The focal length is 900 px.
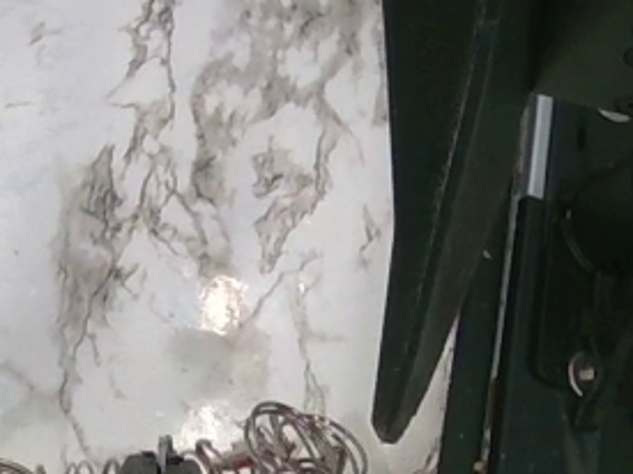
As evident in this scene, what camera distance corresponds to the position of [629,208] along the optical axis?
506 mm

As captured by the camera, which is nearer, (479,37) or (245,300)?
(479,37)

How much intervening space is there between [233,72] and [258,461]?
0.209 metres

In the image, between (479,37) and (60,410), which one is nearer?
(479,37)

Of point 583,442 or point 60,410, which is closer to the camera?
point 60,410

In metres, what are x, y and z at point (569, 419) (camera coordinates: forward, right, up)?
(0.518, 0.141, -0.104)

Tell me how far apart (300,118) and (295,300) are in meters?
0.104

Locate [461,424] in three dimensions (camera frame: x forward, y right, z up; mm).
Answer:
(492, 78, -102)

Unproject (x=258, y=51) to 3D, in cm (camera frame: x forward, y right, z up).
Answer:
(51.0, -3.3, 10.0)

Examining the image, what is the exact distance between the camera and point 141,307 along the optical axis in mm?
431

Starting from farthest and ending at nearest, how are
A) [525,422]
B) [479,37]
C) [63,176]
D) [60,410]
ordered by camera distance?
1. [525,422]
2. [63,176]
3. [60,410]
4. [479,37]

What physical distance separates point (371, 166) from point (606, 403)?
18.7cm

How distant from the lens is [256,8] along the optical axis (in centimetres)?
51.9

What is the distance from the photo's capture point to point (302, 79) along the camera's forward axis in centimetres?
51.6

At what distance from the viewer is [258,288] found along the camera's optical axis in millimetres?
462

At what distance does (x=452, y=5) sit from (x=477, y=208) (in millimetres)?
41

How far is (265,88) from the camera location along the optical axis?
50.4 centimetres

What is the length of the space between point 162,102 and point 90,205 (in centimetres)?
7.2

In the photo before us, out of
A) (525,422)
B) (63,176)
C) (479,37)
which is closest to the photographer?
(479,37)

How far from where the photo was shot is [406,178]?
0.485ft

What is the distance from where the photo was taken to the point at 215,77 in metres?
0.492

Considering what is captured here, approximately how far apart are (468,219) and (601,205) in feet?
1.269

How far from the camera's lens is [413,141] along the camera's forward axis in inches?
5.75
